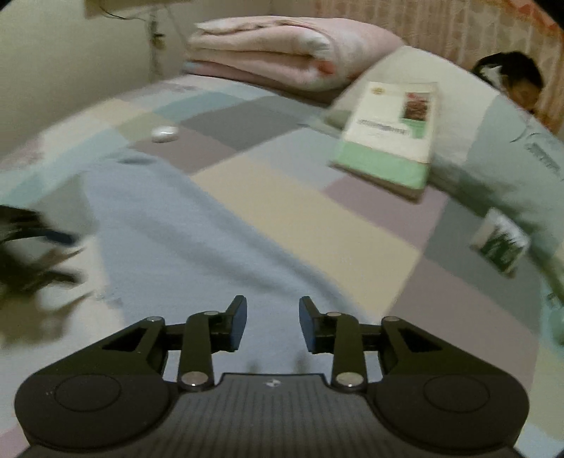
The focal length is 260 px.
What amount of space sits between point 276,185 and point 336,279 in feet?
0.60

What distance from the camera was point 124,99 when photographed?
0.80 metres

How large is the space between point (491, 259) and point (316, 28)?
2.272 feet

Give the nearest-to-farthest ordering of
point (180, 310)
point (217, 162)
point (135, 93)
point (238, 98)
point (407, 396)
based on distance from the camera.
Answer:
1. point (407, 396)
2. point (180, 310)
3. point (217, 162)
4. point (238, 98)
5. point (135, 93)

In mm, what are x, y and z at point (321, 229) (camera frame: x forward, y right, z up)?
(336, 60, 18)

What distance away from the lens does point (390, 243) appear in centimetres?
32.3

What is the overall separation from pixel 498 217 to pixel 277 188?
0.34 m

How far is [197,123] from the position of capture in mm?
563

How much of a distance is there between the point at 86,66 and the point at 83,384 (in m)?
1.80

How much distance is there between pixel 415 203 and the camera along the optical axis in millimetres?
386

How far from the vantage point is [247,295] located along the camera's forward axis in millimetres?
268

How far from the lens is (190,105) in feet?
2.18

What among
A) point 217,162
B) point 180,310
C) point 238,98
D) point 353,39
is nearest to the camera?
point 180,310

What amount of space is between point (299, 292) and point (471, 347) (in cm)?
21.3

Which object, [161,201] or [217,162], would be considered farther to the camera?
[217,162]

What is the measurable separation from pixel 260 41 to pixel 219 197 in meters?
0.64

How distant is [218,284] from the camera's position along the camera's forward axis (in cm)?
27.5

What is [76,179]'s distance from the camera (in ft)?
1.35

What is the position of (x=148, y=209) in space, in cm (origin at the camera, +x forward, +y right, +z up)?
(35.0, -18.2, 4.9)

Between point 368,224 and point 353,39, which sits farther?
point 353,39

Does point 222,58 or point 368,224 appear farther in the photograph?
point 222,58

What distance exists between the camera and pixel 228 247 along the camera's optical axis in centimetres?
31.1

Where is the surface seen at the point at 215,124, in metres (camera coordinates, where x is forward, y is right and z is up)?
(0.556, -0.137, 0.273)
